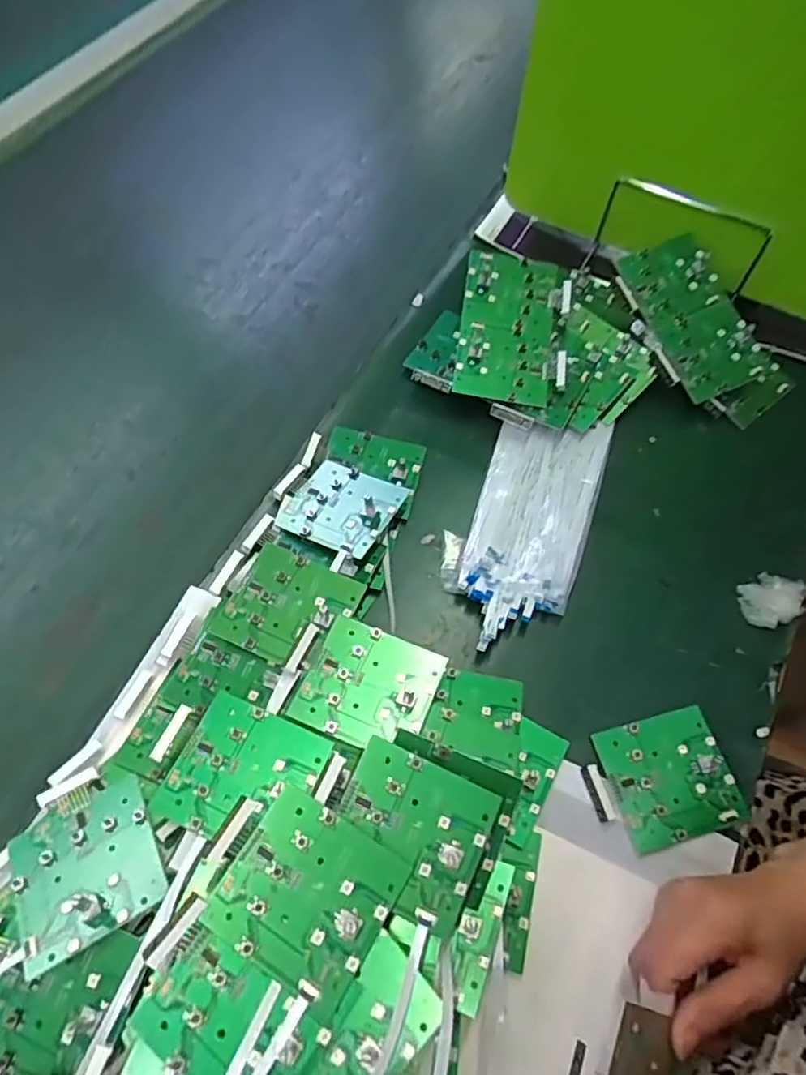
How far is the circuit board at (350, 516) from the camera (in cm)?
47.8
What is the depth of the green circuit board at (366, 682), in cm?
39.7
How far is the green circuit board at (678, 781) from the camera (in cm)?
41.0
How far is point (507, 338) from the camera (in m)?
0.544
